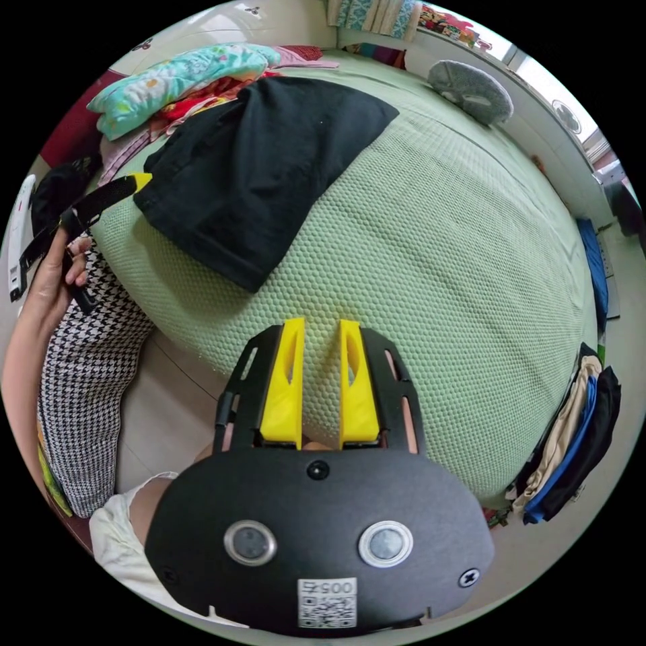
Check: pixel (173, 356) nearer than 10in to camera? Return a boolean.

false

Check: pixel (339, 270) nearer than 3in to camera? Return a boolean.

false

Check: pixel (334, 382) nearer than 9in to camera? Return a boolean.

true

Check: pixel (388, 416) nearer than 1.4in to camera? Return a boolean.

false

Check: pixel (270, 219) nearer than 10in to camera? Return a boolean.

true

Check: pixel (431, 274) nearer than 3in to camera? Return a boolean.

false

